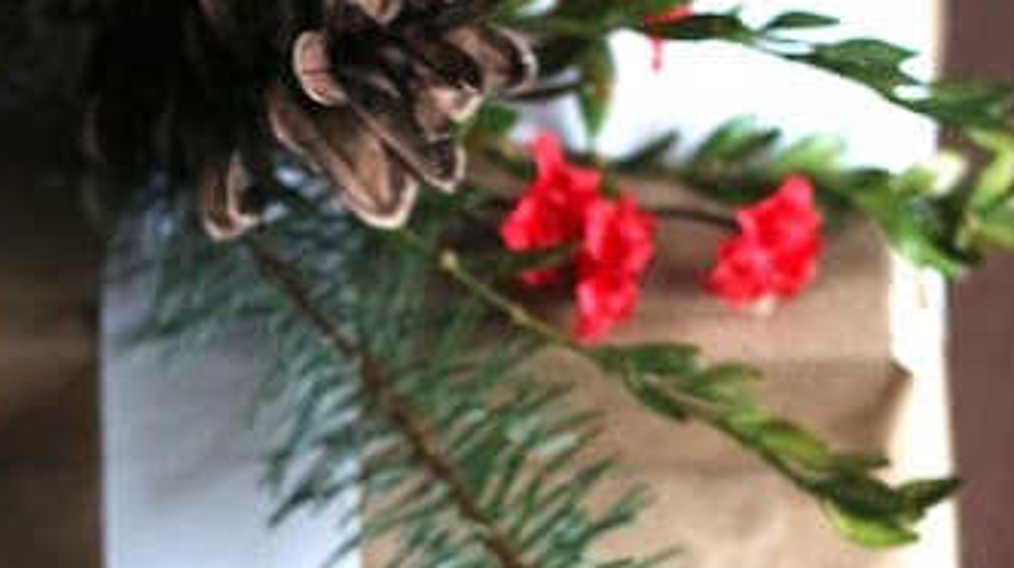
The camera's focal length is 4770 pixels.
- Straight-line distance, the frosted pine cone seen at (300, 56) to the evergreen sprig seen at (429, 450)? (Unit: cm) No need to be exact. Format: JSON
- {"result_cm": 9}
